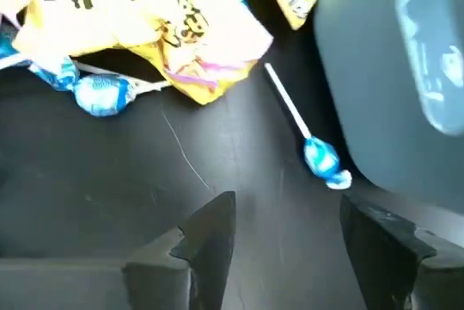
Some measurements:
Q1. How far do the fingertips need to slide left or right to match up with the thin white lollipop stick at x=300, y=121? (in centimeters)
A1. The horizontal offset in the image from the tool tip to the thin white lollipop stick at x=300, y=121 is 1.4 cm to the right.

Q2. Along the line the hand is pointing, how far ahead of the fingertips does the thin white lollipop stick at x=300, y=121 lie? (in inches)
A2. Ignoring sideways offset, the thin white lollipop stick at x=300, y=121 is ahead of the fingertips along the gripper's pointing direction by 2.9 in.

